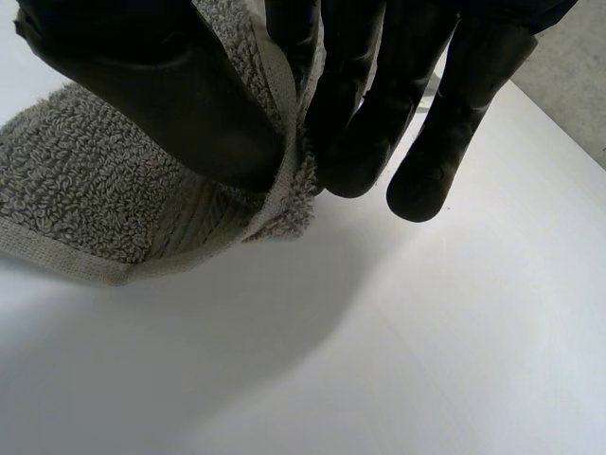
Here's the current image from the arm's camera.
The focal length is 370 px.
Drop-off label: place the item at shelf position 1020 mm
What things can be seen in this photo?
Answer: A black robotic hand, a grey towel, a white surface and a patch of grey floor are in view.
How far away from the viewer does the table at (379, 361) sit in centimeters? Tell me briefly.
Answer: Depth: 19.4 cm.
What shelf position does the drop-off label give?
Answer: 1020 mm
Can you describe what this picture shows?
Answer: A black robotic hand pinches the edge of a grey terry towel above a smooth white surface.
Taking 30 cm as the threshold, is the spot at pixel (582, 172) beyond it from the camera? Yes or no?
Answer: yes
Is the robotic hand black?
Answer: Yes, it is black.
